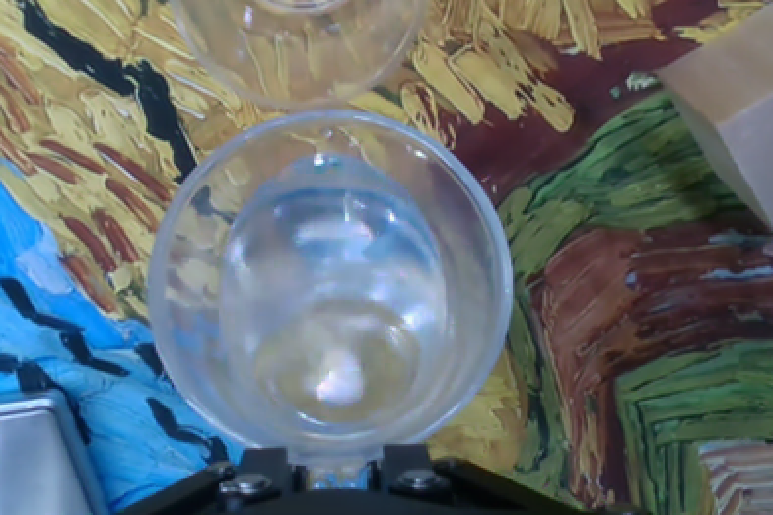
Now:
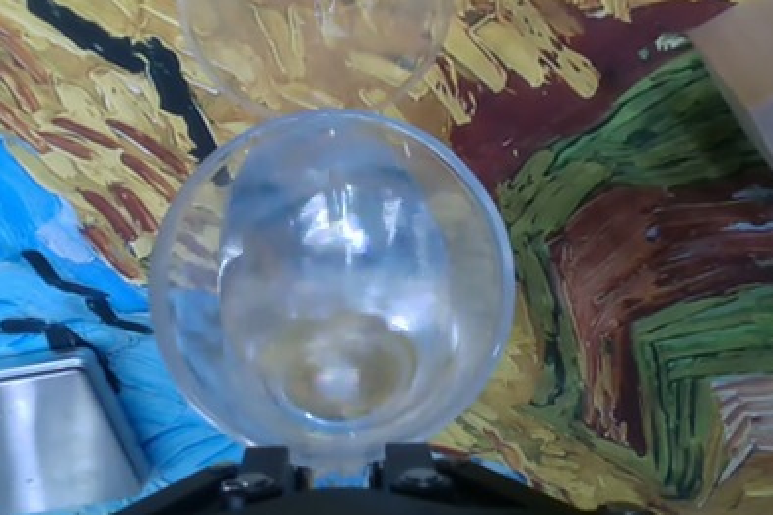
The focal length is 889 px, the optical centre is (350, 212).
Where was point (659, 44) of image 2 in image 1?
[630, 83]
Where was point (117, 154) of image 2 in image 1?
[102, 179]
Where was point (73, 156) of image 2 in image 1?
[58, 179]
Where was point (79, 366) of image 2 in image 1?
[50, 406]
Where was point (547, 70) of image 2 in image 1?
[523, 102]
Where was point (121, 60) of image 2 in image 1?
[111, 82]
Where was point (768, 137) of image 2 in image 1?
[736, 156]
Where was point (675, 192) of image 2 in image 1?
[652, 235]
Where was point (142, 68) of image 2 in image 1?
[132, 90]
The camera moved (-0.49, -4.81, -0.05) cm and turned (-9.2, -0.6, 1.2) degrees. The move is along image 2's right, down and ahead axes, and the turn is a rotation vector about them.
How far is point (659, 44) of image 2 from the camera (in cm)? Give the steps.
Match in image 1: (630, 83)
Lens distortion: small
Corrected for the turn = (630, 83) rotated by (9.2, 0.6, -1.2) degrees = (647, -75)
Disparity in y = -75 - 44 = -119 px
Pixels from centre = -75 - 212 = -287 px
Depth = (focal length * move down - pixels from centre * move ahead) / disparity = (889 * (-4.81) - (-287) * (-0.05)) / (-119) = (-4276.09 - 14.35) / (-119) = -4290.44 / (-119) = 36.1 cm
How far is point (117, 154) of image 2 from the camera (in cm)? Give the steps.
Match in image 1: (102, 179)
Lens distortion: small
Corrected for the turn = (102, 179) rotated by (9.2, 0.6, -1.2) degrees = (105, 40)
Disparity in y = 40 - 154 = -114 px
Pixels from centre = 40 - 212 = -172 px
Depth = (focal length * move down - pixels from centre * move ahead) / disparity = (889 * (-4.81) - (-172) * (-0.05)) / (-114) = (-4276.09 - 8.6) / (-114) = -4284.69 / (-114) = 37.6 cm
